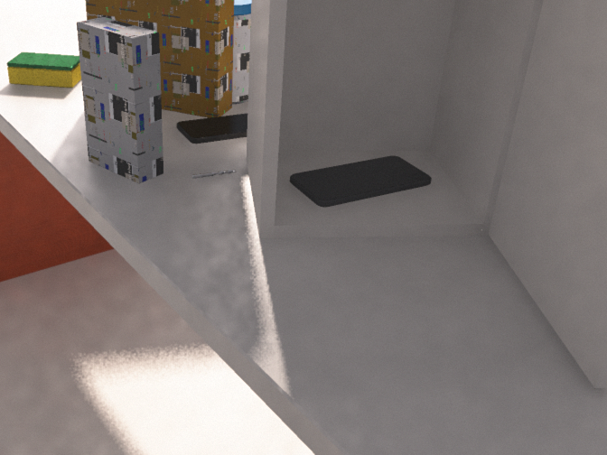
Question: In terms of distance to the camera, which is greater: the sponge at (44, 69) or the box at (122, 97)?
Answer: sponge

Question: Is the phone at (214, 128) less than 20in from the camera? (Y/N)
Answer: N

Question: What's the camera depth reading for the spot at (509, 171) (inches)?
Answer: 27.4

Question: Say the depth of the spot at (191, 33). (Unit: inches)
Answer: 37.3

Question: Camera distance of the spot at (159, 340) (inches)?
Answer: 73.4

